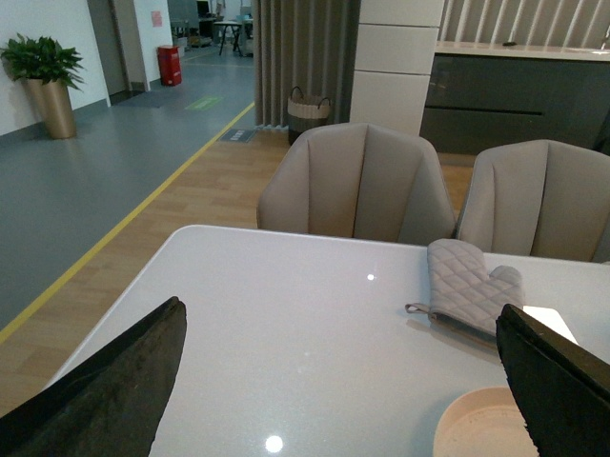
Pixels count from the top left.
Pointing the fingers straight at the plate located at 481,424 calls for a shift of 0.194m right and 0.335m down.
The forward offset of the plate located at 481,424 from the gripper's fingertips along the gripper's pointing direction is 0.186m.
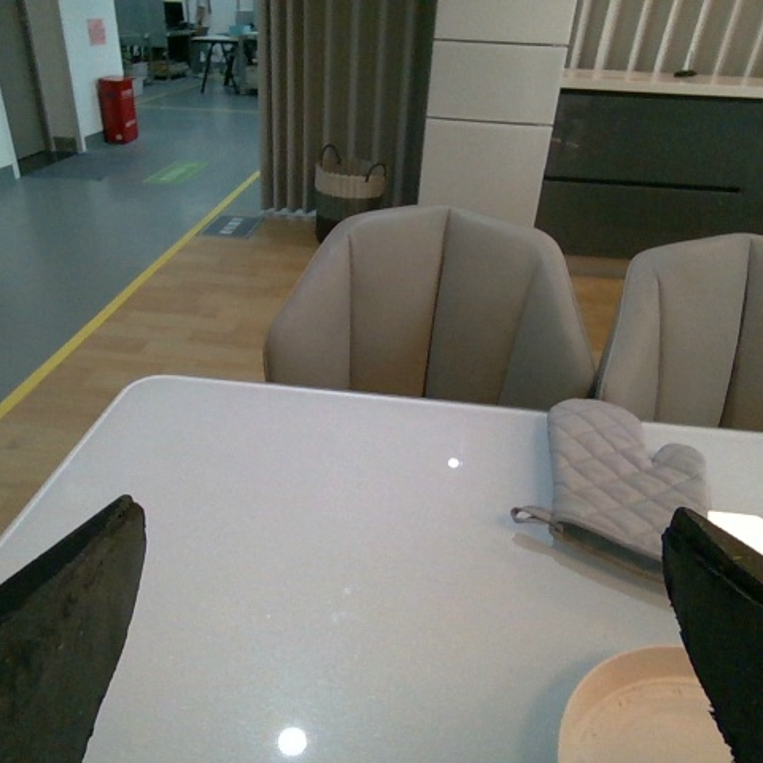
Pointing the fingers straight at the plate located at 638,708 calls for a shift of 0.194m right and 0.335m down.
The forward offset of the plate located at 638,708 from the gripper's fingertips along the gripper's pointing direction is 0.186m.
